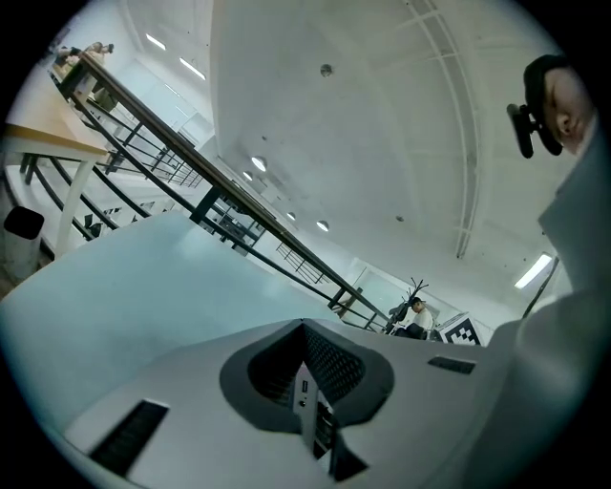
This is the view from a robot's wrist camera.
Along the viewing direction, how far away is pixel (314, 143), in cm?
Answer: 313.2 cm
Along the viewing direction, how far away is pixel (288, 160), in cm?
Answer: 418.9 cm
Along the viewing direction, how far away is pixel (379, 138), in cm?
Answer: 214.6 cm
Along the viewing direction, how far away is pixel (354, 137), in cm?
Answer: 243.4 cm
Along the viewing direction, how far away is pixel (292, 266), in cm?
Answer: 641.9 cm
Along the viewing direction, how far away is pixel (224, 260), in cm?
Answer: 51.2 cm
